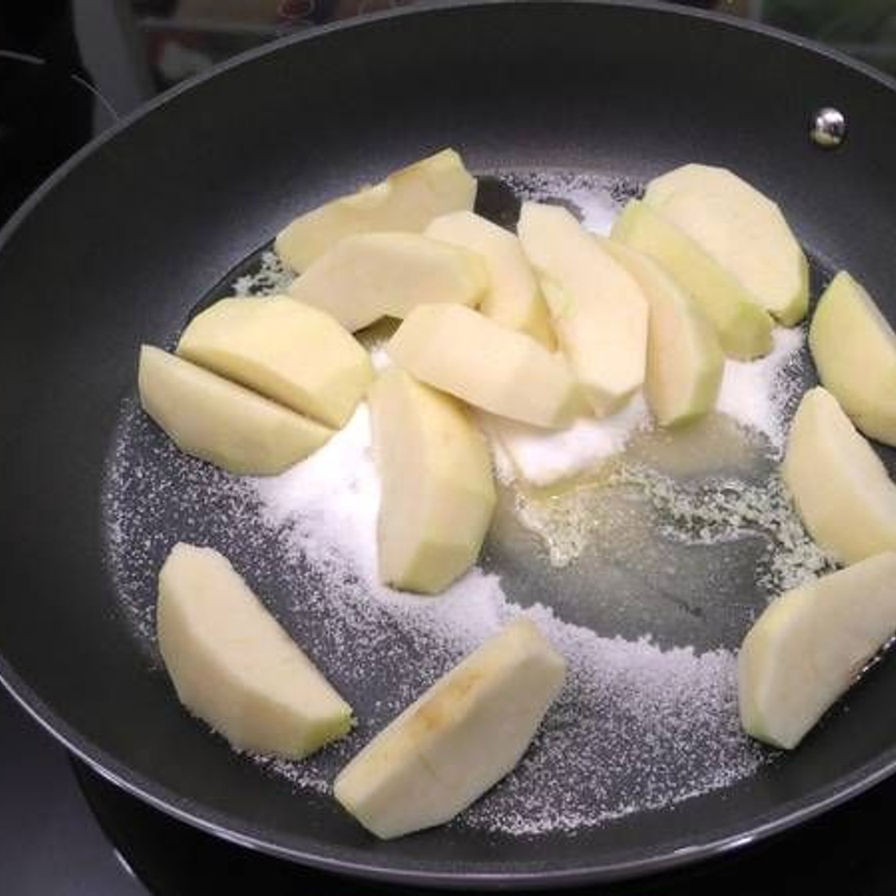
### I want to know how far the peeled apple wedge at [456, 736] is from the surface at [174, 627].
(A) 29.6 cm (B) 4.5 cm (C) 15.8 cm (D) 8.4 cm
D

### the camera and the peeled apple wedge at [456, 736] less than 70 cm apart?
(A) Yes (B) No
A

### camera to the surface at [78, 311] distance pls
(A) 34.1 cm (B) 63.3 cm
B

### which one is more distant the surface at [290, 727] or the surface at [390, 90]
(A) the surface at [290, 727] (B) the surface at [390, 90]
B

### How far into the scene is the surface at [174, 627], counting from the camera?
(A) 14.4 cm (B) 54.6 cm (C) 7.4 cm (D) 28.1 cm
B

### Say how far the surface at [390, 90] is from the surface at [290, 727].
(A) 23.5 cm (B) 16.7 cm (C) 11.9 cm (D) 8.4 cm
A

